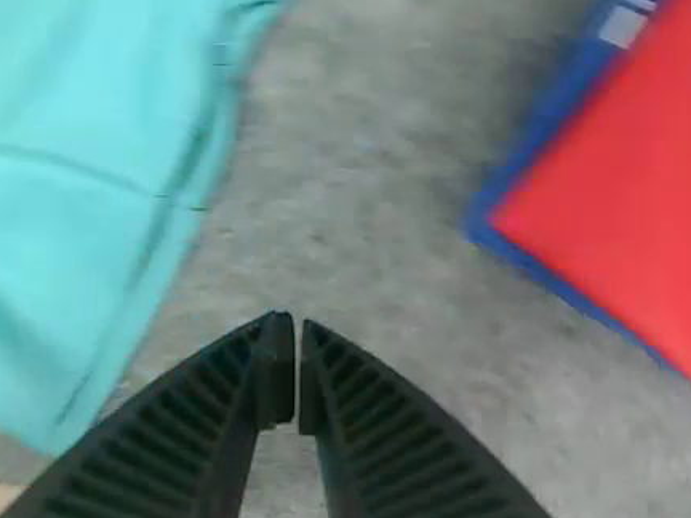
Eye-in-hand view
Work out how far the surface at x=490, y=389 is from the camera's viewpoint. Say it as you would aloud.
Two hundred eighty-one millimetres
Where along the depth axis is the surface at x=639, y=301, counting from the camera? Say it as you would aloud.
Two hundred thirty-nine millimetres
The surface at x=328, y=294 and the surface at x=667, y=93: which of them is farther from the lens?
The surface at x=328, y=294
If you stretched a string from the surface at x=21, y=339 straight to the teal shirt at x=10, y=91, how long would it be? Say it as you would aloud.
Eighty-six millimetres
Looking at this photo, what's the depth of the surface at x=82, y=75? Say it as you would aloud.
Two hundred thirty-six millimetres
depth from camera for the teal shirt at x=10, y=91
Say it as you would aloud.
Two hundred thirty-five millimetres
